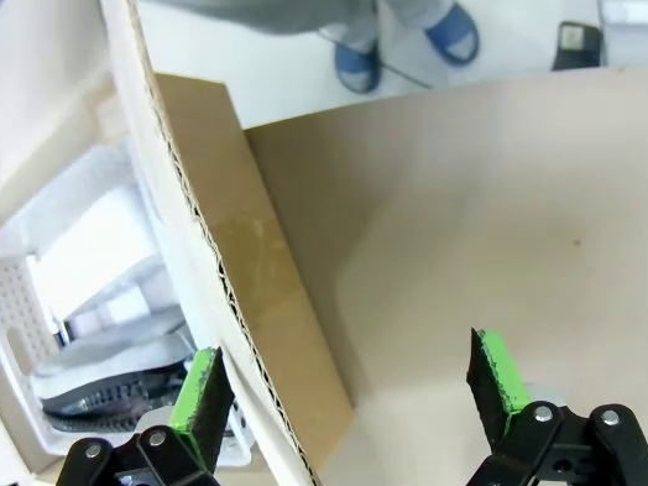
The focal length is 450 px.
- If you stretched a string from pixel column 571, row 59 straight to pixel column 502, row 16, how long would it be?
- 20.9cm
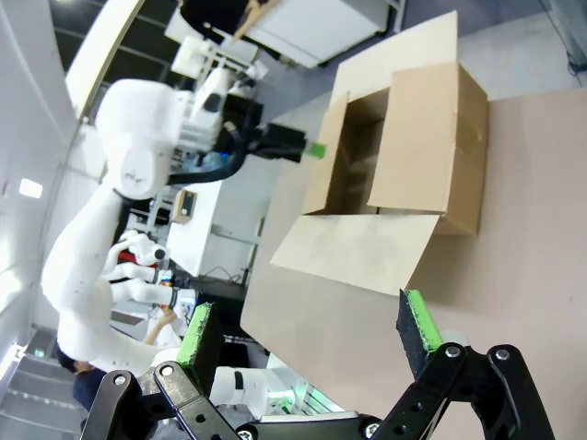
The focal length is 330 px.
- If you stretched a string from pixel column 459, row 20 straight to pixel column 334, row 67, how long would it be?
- 122.1cm
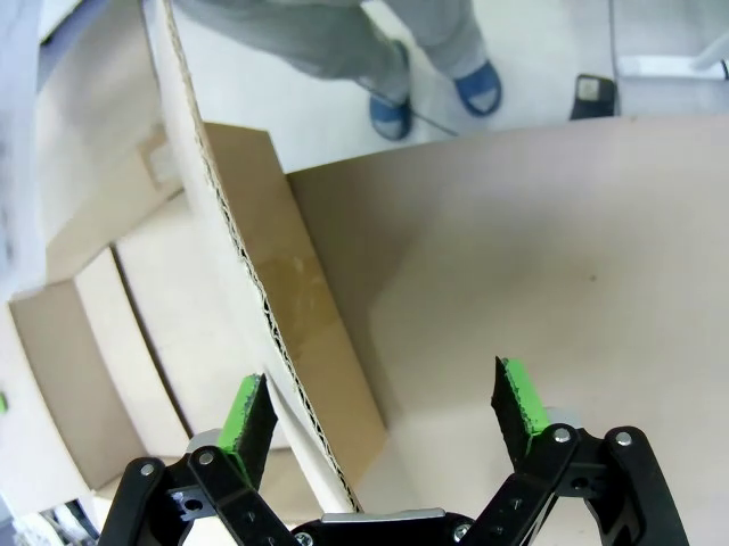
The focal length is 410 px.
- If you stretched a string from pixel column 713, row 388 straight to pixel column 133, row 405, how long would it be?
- 56.9cm
